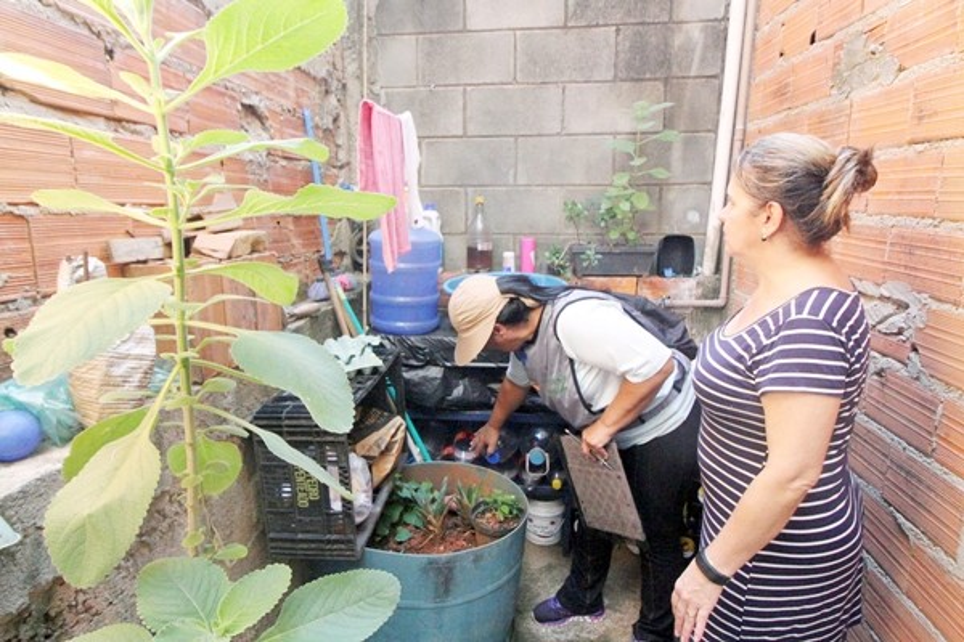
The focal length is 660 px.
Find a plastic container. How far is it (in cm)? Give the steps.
Location: (407, 284)
Opposite edges: (399, 333), (416, 228)
Span in pixels = √((416 - 399)² + (333 - 228)²) = 106 px
True span ≈ 41.1 cm
Depth = focal length × true span / span in pixels = 660 × 41.1 / 106 = 255.9 cm
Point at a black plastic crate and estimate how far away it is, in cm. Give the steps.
Location: (307, 496)
Opposite edges: (286, 557), (376, 350)
Span in pixels = √((376 - 286)² + (557 - 350)²) = 226 px
True span ≈ 58.0 cm
Depth = focal length × true span / span in pixels = 660 × 58.0 / 226 = 169.4 cm
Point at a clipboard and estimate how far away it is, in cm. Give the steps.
Location: (601, 490)
Opposite edges: (566, 434), (635, 540)
Span in pixels = √((635 - 566)² + (540 - 434)²) = 126 px
True span ≈ 36.3 cm
Depth = focal length × true span / span in pixels = 660 × 36.3 / 126 = 190.1 cm
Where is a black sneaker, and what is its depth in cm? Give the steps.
Location: (561, 613)
Opposite edges: (532, 612), (603, 615)
Span in pixels = √((603 - 532)² + (615 - 612)²) = 71 px
True span ≈ 23.0 cm
Depth = focal length × true span / span in pixels = 660 × 23.0 / 71 = 213.8 cm
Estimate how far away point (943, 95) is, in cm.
123.1
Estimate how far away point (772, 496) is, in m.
1.18
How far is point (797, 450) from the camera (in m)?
1.16
